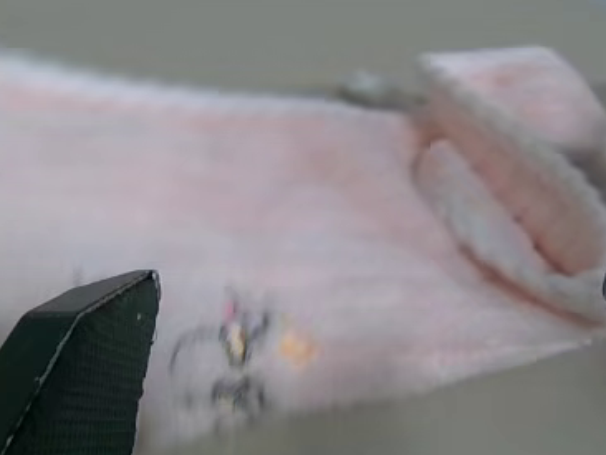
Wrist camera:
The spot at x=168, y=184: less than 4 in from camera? Nope
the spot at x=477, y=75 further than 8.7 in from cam Yep
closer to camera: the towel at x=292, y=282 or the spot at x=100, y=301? Checking the towel at x=292, y=282 against the spot at x=100, y=301, the one with less depth is the spot at x=100, y=301.
